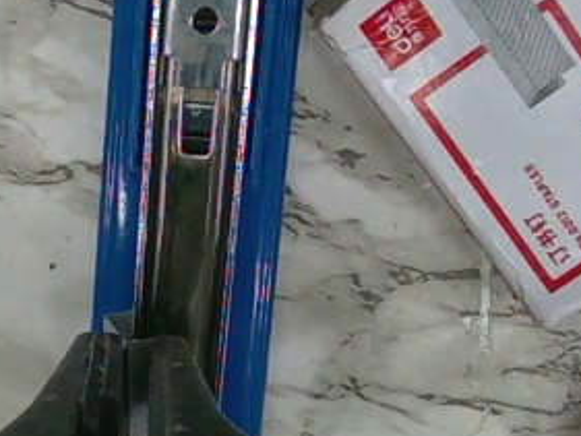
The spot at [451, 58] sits 150 millimeters from the camera.
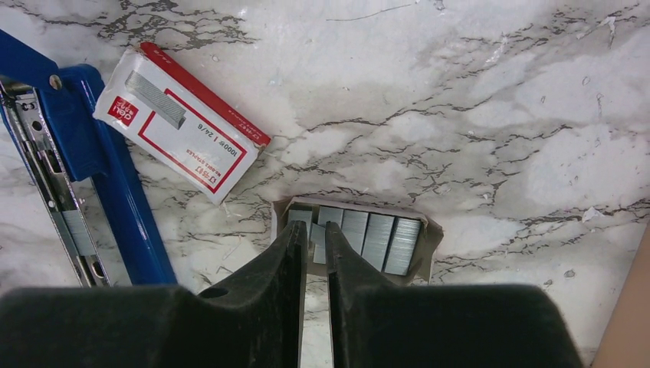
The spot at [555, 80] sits 147 millimeters from the camera.
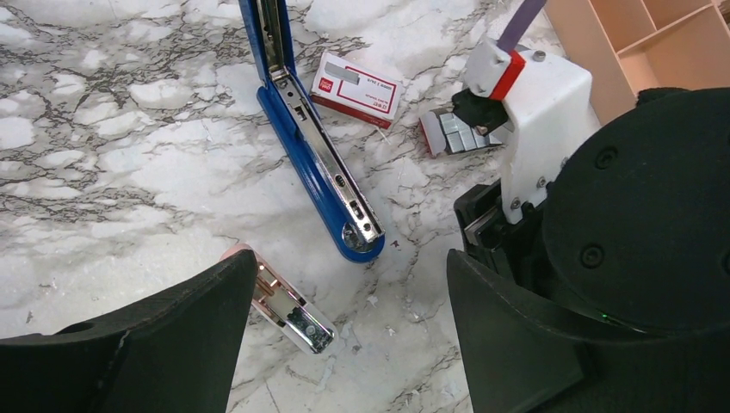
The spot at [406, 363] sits 283 millimeters from the camera.
